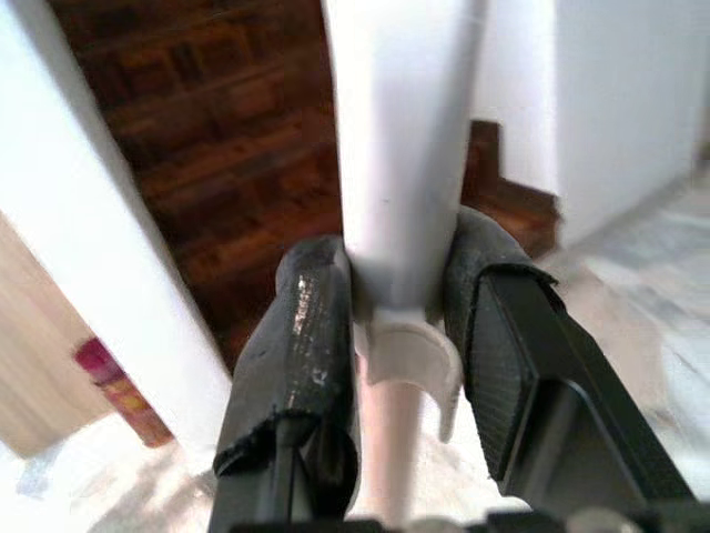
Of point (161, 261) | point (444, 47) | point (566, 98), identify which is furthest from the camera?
point (566, 98)

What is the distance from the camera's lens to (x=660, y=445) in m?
0.084

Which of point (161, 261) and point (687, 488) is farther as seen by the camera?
point (161, 261)

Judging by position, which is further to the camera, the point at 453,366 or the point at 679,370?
the point at 679,370

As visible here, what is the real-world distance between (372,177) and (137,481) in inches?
47.78

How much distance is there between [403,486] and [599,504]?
0.054 m

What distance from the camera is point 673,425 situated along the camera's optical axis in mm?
829

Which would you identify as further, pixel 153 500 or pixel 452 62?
pixel 153 500

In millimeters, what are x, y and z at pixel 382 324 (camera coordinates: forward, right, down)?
(82, 5, 12)

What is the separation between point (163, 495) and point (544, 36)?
50.34 inches

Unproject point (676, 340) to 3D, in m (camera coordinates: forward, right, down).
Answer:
(0.970, 0.690, 0.174)

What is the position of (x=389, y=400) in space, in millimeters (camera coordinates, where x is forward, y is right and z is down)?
(93, 7, 29)

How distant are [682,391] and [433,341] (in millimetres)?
1040

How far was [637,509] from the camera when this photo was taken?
0.077 metres

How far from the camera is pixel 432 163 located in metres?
0.070

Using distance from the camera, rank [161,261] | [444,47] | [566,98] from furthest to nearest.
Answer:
[566,98] → [161,261] → [444,47]

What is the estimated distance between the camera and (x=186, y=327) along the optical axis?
2.604 feet

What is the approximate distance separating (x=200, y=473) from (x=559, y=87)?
1.089 meters

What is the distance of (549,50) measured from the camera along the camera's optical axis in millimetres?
942

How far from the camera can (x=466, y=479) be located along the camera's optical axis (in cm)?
83.4

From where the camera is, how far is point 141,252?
0.721m

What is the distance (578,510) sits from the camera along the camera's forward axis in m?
0.091
